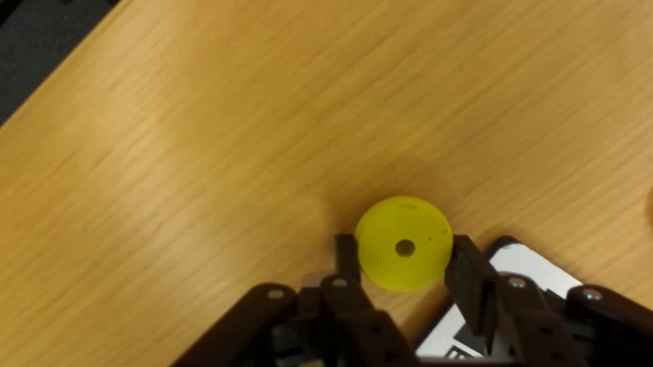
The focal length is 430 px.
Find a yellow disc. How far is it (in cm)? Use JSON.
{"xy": [402, 231], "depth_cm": 15.9}
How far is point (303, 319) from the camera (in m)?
0.12
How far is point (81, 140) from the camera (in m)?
0.16
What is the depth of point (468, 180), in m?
0.17
